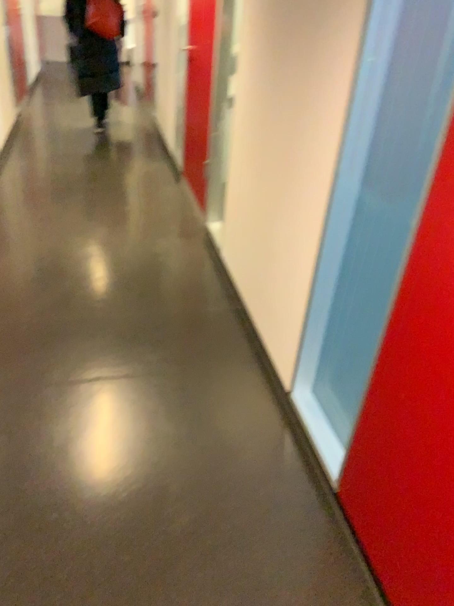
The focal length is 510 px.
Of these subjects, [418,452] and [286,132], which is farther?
[286,132]

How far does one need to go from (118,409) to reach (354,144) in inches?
52.1

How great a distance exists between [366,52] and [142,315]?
166 cm

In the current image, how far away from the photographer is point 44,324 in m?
2.49

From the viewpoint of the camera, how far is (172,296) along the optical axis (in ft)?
9.22

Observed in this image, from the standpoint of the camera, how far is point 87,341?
2.40 m

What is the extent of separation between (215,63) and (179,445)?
228 cm

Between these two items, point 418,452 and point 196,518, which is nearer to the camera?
point 418,452

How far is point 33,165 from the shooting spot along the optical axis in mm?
4531

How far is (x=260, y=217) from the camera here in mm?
2268

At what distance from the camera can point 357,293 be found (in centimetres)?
164

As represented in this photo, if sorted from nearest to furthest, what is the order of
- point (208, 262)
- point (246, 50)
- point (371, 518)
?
point (371, 518) → point (246, 50) → point (208, 262)

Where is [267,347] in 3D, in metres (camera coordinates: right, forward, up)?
(0.18, 2.26, -0.23)

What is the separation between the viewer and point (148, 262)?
10.2 feet

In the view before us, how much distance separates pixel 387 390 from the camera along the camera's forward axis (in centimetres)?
132

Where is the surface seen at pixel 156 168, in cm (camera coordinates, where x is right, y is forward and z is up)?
(-66, 476, 120)

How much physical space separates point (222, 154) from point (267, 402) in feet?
4.91

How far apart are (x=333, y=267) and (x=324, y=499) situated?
80 cm

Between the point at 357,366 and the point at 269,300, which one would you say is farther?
the point at 269,300

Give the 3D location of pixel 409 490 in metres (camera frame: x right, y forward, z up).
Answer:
(0.45, 1.25, -0.48)

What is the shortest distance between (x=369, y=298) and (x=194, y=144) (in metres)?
2.42

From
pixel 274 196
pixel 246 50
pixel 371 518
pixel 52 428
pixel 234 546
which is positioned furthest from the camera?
pixel 246 50

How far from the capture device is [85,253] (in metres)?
3.16
